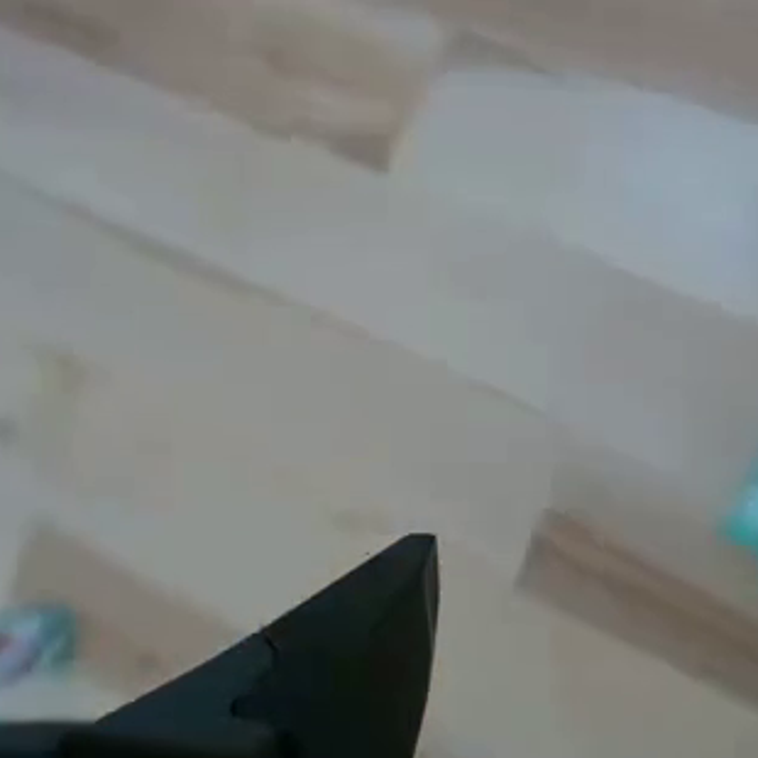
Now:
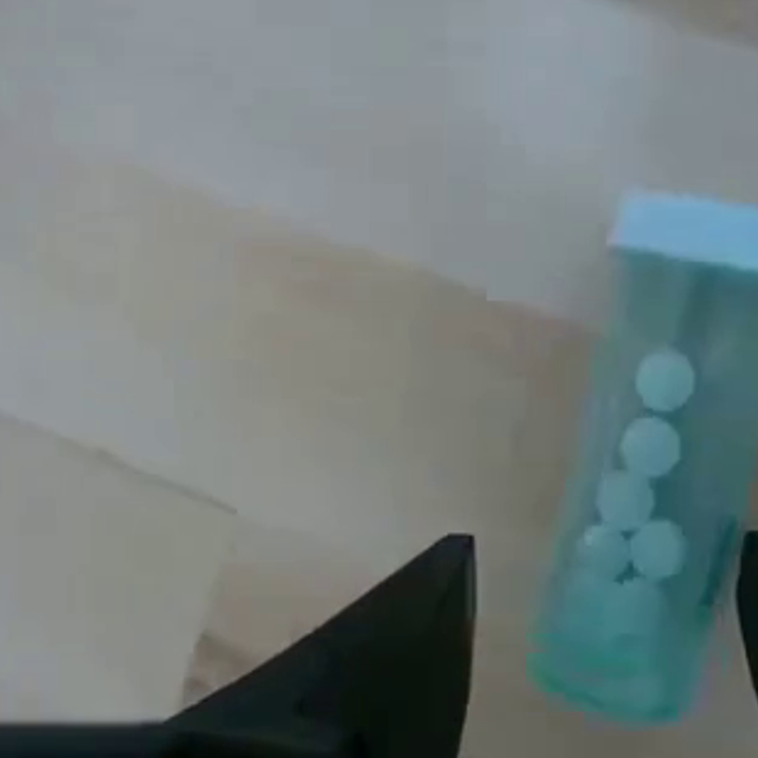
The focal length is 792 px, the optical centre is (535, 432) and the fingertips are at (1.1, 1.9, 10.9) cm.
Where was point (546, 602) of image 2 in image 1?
[737, 514]
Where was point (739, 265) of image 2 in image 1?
out of view
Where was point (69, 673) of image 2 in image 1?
[454, 528]
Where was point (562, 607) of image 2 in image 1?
[748, 517]
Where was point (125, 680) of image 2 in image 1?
[485, 536]
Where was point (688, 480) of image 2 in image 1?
out of view
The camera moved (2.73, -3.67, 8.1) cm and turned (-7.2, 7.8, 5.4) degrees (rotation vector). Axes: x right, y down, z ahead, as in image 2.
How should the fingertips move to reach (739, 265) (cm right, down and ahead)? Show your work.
In image 1: out of view, so can't triangulate
Depth ≈ 10.2 cm
Right of the camera = (x - centre x) × depth / focal length = (739 - 535) × 10.2 / 792 = 2.6 cm
Down from the camera = (y - centre y) × depth / focal length = (265 - 432) × 10.2 / 792 = -2.2 cm
From the fingertips = (right, down, depth) - fingertips = (2.6, -2.2, 10.2) - (1.1, 1.9, 10.9) = (1.5, -4.1, -0.7) cm
Between the fingers? no
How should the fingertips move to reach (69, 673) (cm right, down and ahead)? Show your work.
In image 1: (454, 528)
Lens distortion: small
With the camera's turn undone = (454, 528) rotated by (7.2, -7.8, -5.4) degrees = (349, 441)
Disparity in x = 349 - 69 = 280 px
Pixels from centre = 349 - 535 = -186 px
Depth = (focal length × move right - pixels from centre × move ahead) / disparity = (792 × 2.73 - (-186) × 8.1) / 280 = (2162.16 - (-1506.6)) / 280 = 3668.76 / 280 = 13.1 cm
Right of the camera = (x - centre x) × depth / focal length = (69 - 535) × 13.1 / 792 = -7.7 cm
Down from the camera = (y - centre y) × depth / focal length = (673 - 432) × 13.1 / 792 = 4.0 cm
From the fingertips = (right, down, depth) - fingertips = (-7.7, 4.0, 13.1) - (1.1, 1.9, 10.9) = (-8.8, 2.1, 2.2) cm
Between the fingers? no
